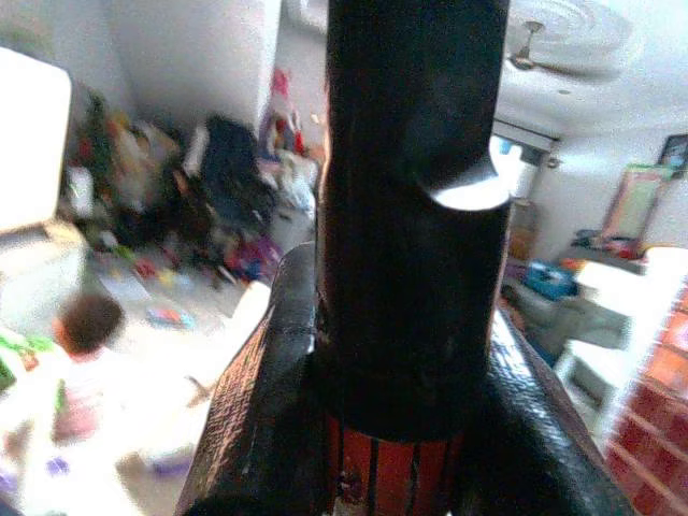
**In this picture, how far from the camera is the surface at 649,427?**
553 mm

**Could you estimate how far the surface at 23,475 is from the camera?**
994 mm

**How far does the surface at 92,377 lie from the point of view of this shot?**
1222 mm

